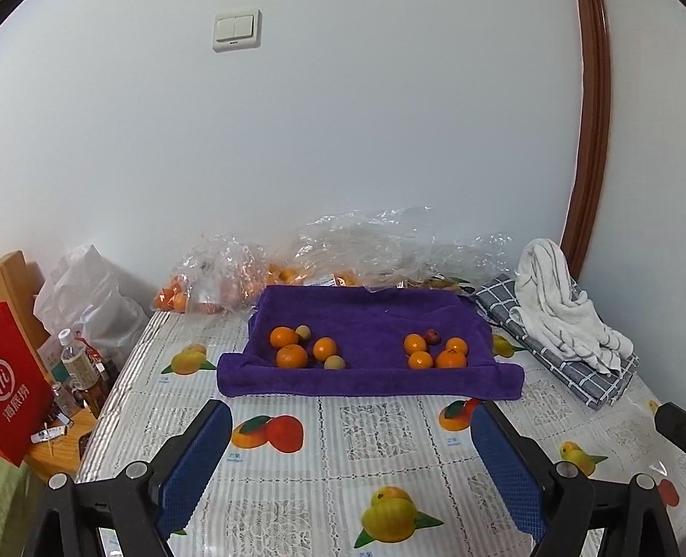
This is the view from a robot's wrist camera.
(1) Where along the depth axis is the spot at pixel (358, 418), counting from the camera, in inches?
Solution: Approx. 13.5 in
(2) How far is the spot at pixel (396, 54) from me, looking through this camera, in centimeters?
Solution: Approx. 48.4 cm
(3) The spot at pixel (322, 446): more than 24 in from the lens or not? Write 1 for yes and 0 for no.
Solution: 0
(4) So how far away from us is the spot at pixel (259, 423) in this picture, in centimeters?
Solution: Approx. 33.0 cm
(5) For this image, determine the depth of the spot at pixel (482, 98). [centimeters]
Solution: Approx. 52.9 cm
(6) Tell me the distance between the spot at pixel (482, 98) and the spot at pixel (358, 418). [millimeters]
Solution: Approx. 631 mm
